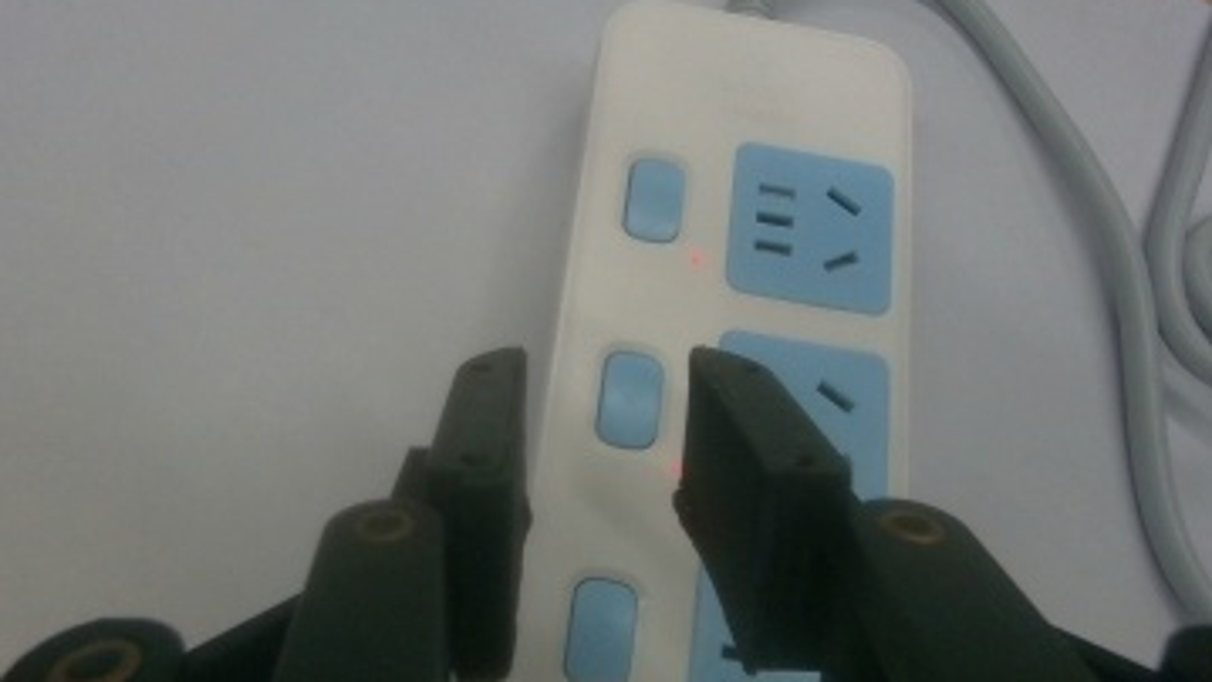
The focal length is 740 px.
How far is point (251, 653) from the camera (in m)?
0.064
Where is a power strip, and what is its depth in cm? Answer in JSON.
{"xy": [741, 248], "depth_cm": 15.0}
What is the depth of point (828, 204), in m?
0.154
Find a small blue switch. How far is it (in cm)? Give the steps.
Position in the image: (606, 599)
Edge pixels: (568, 629), (631, 638)
Apparent size = √((631 − 568)² + (638 − 629)²) = 64 px
Physical size ≈ 1.1 cm
Distance from the camera = focal length × physical size / apparent size = 740 × 1.1 / 64 = 12.7 cm
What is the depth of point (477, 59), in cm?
19.2
